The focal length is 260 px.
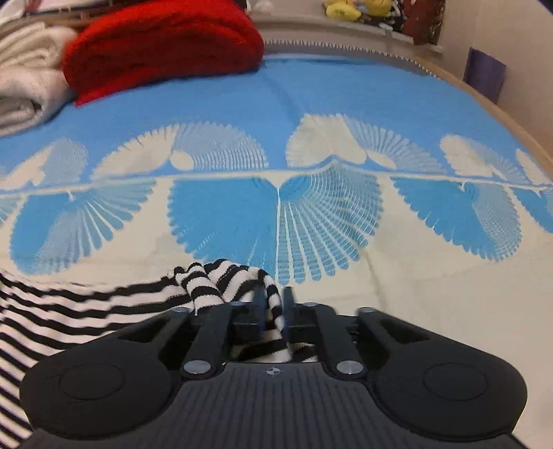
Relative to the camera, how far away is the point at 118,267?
0.739ft

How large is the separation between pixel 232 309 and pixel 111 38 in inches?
28.37

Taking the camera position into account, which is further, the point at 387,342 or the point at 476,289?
the point at 476,289

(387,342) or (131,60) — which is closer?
(387,342)

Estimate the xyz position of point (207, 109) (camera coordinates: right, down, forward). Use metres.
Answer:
(-0.130, -0.236, 0.449)

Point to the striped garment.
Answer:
(220, 282)

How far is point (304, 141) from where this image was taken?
14.58 inches

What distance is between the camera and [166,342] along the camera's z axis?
0.066 metres

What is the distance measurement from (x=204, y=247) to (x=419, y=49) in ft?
4.593

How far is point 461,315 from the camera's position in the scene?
7.74 inches

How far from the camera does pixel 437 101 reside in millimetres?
582

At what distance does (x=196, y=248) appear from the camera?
245 mm

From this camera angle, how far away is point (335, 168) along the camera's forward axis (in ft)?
1.080

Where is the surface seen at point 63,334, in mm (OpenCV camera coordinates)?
(-157, 77, 132)

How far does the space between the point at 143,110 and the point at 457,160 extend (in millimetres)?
637

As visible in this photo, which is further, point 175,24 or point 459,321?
point 175,24

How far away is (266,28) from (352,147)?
0.920 meters

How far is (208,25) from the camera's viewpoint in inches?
18.05
